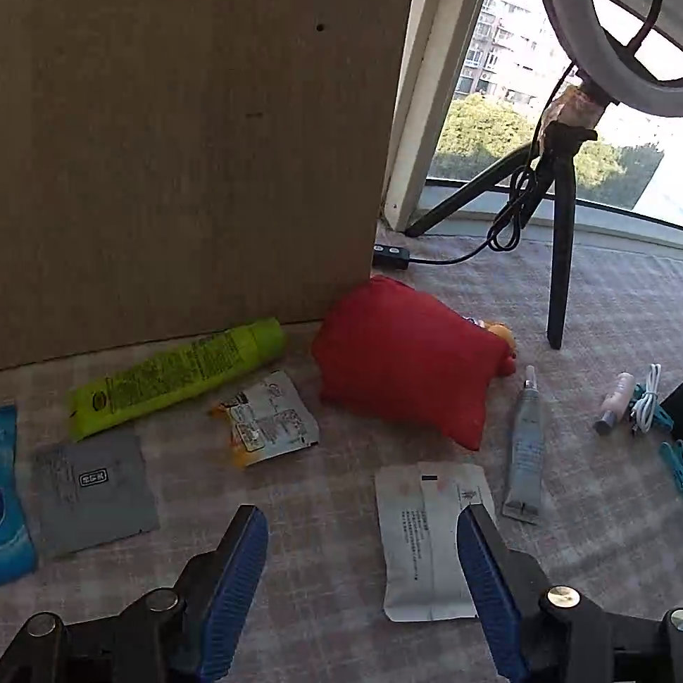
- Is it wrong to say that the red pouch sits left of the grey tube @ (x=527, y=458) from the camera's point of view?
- no
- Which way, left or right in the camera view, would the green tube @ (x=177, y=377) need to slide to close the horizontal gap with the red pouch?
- right
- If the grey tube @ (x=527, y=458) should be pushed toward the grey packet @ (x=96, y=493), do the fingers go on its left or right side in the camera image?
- right
